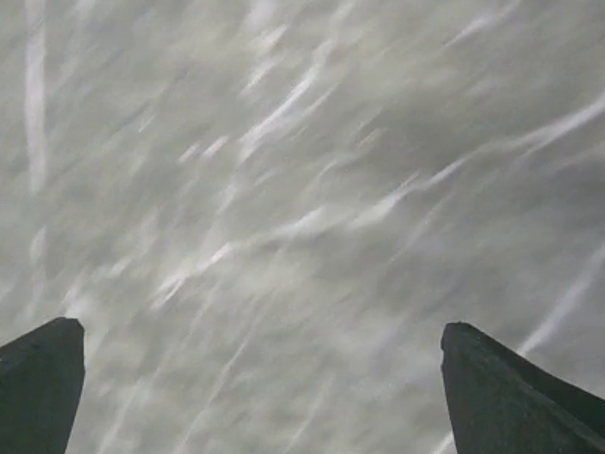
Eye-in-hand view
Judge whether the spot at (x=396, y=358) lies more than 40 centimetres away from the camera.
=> no
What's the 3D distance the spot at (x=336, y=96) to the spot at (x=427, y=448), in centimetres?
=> roughly 11.8 centimetres
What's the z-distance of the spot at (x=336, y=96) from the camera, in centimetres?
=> roughly 20.2 centimetres
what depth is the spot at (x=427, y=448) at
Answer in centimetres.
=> roughly 21.7 centimetres
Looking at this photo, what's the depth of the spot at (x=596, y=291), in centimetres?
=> roughly 18.5 centimetres
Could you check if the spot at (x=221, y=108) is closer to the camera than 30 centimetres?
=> yes
